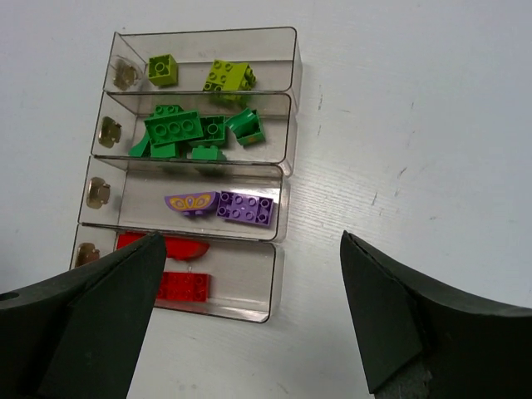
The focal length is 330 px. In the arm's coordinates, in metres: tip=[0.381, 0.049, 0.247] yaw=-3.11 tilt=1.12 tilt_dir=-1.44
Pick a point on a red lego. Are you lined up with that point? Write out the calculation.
Red lego: pixel (184, 287)
Spot straight below the gripper: (300, 264)
Offset right in the picture ≈ -0.131 m
Offset up in the picture ≈ -0.027 m
Picture right, in the arm's axes = (cos(yaw), sin(yaw)) = (cos(-3.11), sin(-3.11)) = (-1.000, -0.032)
Picture up, in the arm's axes = (-sin(yaw), cos(yaw)) = (0.032, -1.000)
Move = offset right × picture right + offset up × picture up = -0.131 × (-1.000, -0.032) + (-0.027) × (0.032, -1.000) = (0.130, 0.031) m
Goal = tip + move = (0.381, 0.049) + (0.130, 0.031) = (0.511, 0.080) m
Distance to move = √(0.130² + 0.031²) = 0.134 m
Lined up (within 0.02 m)? 0.134 ≥ 0.02, so no
